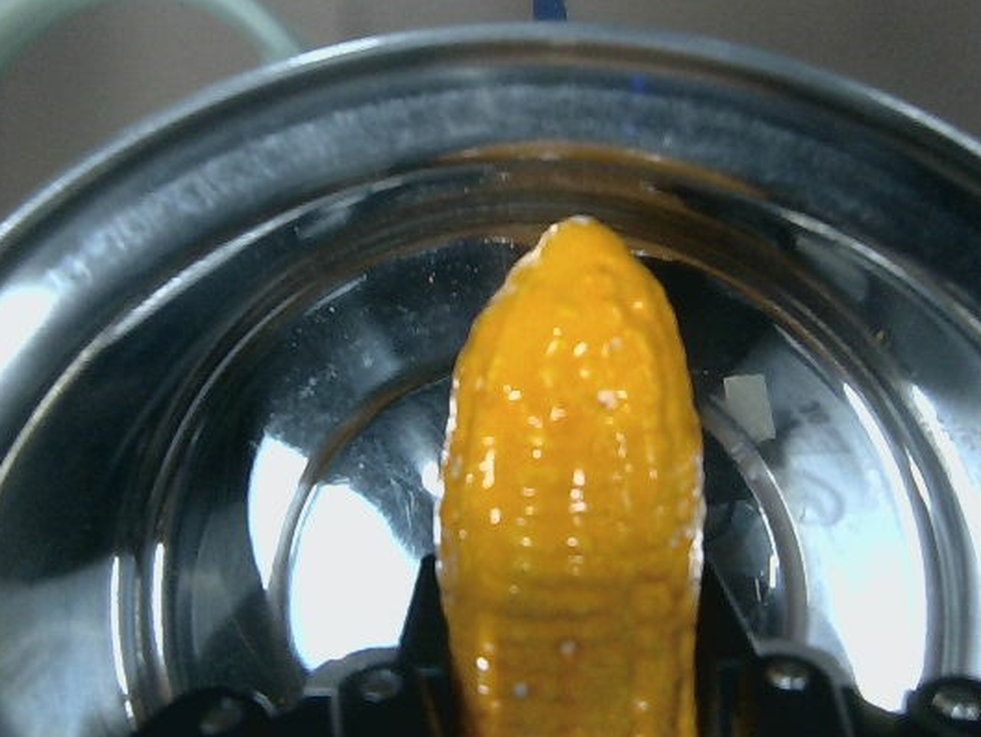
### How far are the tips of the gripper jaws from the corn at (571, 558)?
50 mm

